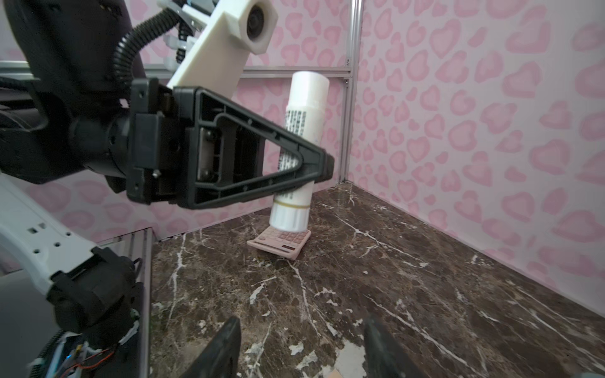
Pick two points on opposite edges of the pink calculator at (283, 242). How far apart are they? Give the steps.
Real size ≈ 13.4 cm
Opposite edges: (250, 239), (304, 245)
Size in pixels = √((304 - 250)² + (245 - 239)²) = 54 px
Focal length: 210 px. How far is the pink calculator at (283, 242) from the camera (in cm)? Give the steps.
Depth = focal length · real size / size in pixels = 210 · 13.4 / 54 = 52.1 cm
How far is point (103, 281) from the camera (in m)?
0.296
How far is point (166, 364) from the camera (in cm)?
32.7
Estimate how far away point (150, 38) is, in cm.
14.5
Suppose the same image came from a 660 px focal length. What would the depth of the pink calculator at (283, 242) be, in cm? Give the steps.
Depth = focal length · real size / size in pixels = 660 · 13.4 / 54 = 163.8 cm
